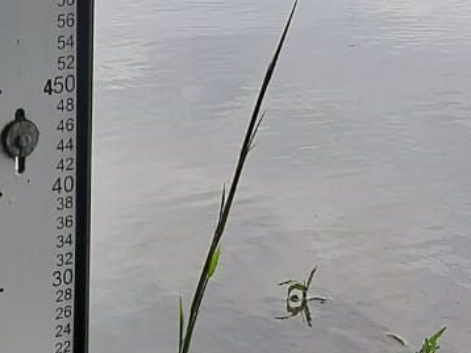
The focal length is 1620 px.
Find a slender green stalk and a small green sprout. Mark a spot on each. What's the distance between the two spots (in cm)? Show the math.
Slender green stalk: at (194, 312), depth ≈ 152.7 cm
Small green sprout: at (300, 298), depth ≈ 225.8 cm
Offset in the image plane ≈ 20.5 cm
Depth offset = 225.8 - 152.7 = 73.1 cm
Straight-line distance = √(offset in the image plane² + depth offset²) = √(20.5² + 73.1²) = 75.9 cm
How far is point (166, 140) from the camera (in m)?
2.784
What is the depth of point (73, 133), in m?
1.728
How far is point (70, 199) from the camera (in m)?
1.745
